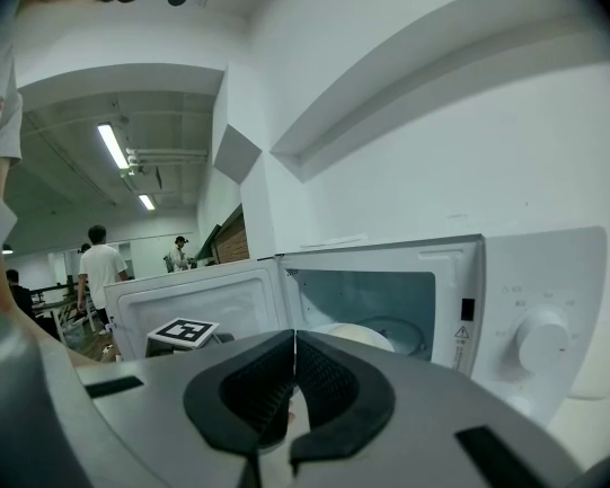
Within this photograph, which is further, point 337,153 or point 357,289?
point 337,153

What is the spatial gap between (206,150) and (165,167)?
1237 mm

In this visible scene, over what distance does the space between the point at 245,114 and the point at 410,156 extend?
744 mm

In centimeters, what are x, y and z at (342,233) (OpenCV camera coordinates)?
(14.8, -4.1, 66.9)

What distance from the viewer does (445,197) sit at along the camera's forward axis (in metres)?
0.37

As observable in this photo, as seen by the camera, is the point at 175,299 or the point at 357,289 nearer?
the point at 175,299

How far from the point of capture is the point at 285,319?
36.0 cm

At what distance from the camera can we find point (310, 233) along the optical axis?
806mm

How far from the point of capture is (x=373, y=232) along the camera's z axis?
55.7cm

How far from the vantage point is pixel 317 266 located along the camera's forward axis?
0.913 ft

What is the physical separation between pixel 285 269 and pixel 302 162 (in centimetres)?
63.8

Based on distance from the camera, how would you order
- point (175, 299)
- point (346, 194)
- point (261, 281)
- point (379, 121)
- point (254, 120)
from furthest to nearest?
point (254, 120)
point (346, 194)
point (379, 121)
point (261, 281)
point (175, 299)

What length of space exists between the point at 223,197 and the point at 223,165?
914 millimetres

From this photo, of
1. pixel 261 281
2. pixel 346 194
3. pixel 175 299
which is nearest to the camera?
pixel 175 299

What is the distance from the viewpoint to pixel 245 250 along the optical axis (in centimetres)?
184.6

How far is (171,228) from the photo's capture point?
438.3cm

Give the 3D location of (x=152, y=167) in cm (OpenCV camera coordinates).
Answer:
(-292.4, -150.9, 246.7)

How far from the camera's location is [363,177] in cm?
55.8

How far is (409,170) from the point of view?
0.43m

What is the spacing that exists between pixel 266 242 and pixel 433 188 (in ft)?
2.23

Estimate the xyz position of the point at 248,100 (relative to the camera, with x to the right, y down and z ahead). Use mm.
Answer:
(-280, -732, 698)

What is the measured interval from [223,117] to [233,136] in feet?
0.49

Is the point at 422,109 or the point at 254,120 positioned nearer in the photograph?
the point at 422,109
